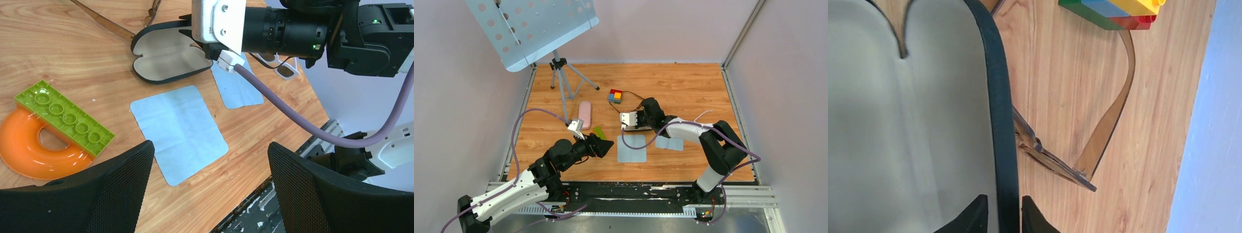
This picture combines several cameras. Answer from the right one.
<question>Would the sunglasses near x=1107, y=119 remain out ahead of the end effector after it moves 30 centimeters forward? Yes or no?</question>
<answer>no</answer>
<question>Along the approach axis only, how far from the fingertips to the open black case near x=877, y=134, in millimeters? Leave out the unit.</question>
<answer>28</answer>
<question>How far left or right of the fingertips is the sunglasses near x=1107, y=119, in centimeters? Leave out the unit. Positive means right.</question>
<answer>9.3</answer>
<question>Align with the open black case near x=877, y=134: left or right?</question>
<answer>left</answer>
